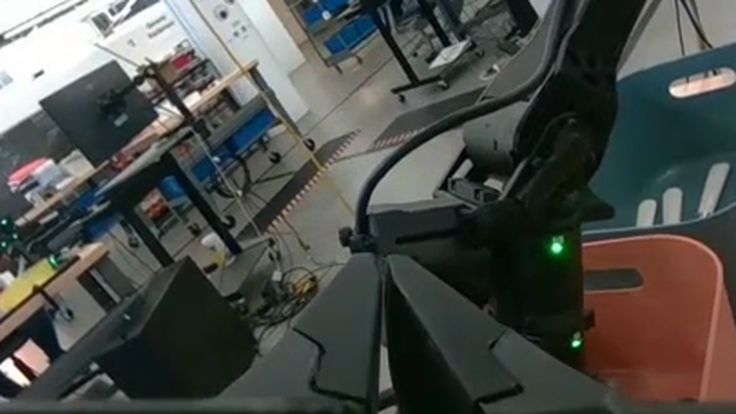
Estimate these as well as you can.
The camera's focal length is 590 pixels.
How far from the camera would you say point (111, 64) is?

Its depth is about 10.4 ft.

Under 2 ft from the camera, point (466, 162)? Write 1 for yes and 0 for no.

1

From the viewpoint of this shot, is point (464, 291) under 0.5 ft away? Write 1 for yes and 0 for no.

0

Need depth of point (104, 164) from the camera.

9.5 ft from the camera.

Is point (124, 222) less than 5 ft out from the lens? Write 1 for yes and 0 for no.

0

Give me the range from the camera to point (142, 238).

About 10.2 ft from the camera.

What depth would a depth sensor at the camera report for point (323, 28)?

I'd say 18.1 ft.

